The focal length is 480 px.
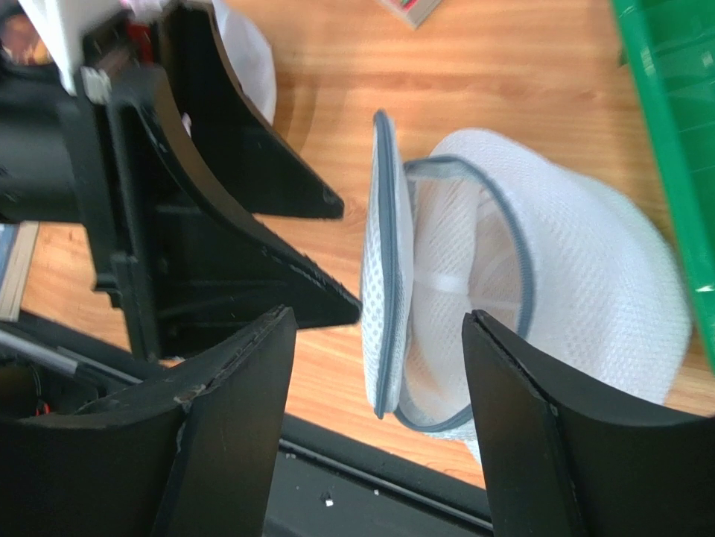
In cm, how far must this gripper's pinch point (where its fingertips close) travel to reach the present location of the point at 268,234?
4.9

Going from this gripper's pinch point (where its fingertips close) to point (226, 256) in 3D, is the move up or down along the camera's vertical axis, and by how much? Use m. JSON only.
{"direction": "up", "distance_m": 0.021}

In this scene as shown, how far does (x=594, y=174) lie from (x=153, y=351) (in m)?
0.27

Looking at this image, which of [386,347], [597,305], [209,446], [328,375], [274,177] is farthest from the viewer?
[328,375]

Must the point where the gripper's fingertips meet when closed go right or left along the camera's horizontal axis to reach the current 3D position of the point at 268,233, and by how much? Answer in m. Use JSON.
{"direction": "left", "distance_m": 0.036}

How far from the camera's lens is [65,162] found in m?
0.16

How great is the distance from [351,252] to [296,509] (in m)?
0.19

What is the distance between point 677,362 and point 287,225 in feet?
0.92

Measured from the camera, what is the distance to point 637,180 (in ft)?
0.93

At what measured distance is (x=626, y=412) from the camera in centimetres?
7.0

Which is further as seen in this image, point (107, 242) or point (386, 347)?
point (386, 347)

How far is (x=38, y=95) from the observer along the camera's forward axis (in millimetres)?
162

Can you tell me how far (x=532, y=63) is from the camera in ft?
1.06

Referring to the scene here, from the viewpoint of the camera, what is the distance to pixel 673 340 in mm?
227

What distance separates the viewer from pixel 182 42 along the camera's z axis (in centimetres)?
20.3

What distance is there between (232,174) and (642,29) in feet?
0.73

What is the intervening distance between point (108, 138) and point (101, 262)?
1.75 inches

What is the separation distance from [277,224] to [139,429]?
34.3 cm

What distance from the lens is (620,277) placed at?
217 mm

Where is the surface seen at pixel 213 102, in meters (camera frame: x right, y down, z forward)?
(-0.067, -0.077, 0.225)

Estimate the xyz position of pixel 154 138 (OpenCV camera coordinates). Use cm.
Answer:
(-5.3, -3.4, 12.8)

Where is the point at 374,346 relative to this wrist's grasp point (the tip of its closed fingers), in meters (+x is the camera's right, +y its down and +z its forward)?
(0.001, 0.015, 0.044)

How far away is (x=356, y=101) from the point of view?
14.99 inches

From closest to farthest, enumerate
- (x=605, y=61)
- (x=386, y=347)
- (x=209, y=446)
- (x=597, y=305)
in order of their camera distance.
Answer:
(x=209, y=446), (x=386, y=347), (x=597, y=305), (x=605, y=61)

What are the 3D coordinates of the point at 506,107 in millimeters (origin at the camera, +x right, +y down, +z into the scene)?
(103, -111, 326)

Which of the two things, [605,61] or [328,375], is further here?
[328,375]

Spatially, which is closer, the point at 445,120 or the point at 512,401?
the point at 512,401
